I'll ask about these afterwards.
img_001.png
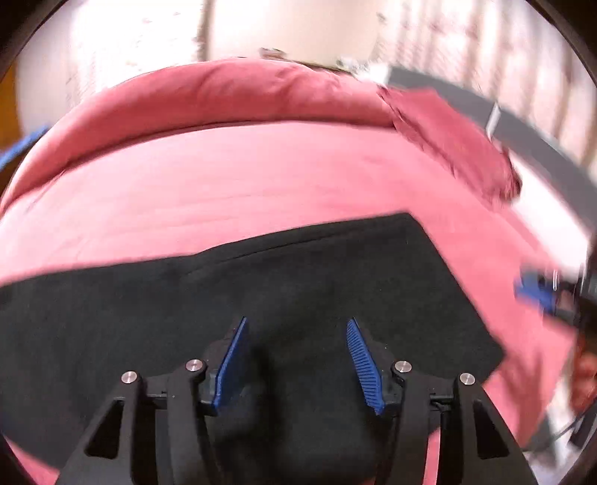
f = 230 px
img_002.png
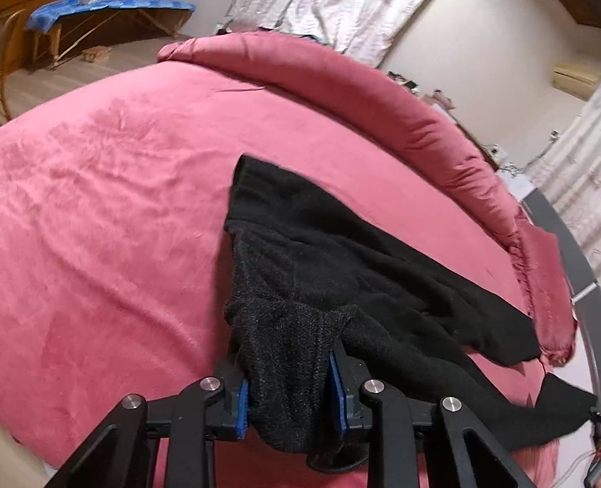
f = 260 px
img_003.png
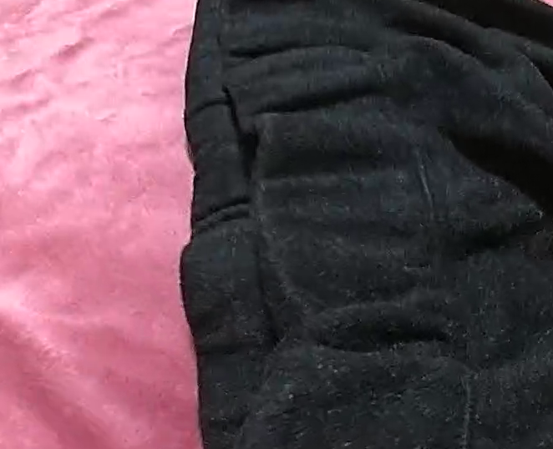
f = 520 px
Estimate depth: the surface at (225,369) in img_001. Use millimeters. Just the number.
74
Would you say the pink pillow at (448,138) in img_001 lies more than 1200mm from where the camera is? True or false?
False
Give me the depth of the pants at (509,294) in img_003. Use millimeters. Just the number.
123
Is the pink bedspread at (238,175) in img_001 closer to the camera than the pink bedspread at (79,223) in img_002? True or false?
False
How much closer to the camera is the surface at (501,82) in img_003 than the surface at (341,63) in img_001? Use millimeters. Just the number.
1490
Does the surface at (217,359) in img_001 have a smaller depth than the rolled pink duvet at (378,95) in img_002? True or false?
True
